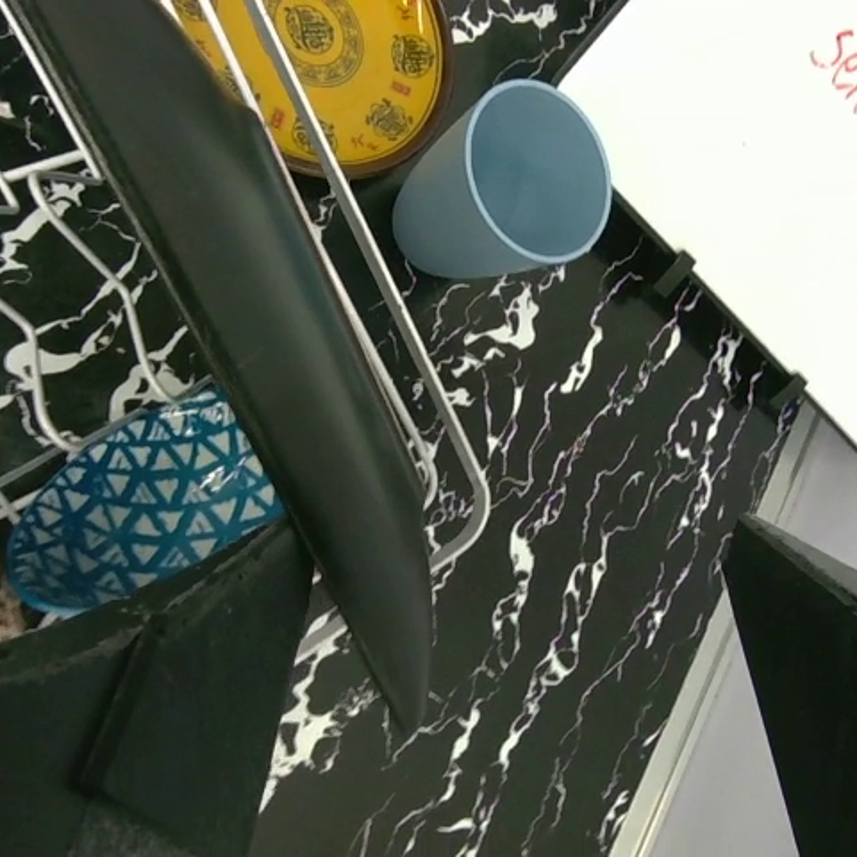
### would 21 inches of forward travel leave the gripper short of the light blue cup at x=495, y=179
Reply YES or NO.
NO

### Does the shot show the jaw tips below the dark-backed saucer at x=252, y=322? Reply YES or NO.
YES.

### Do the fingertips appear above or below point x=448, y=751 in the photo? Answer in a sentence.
The fingertips appear above point x=448, y=751 in the photo.

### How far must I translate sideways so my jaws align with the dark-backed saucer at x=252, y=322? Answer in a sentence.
The lateral move that lines the hand up with the dark-backed saucer at x=252, y=322 is 1.6 inches to the left.

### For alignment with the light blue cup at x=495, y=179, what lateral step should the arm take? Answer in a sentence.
Laterally, the light blue cup at x=495, y=179 lies away from the gripper tips by 0.6 inches to the left.

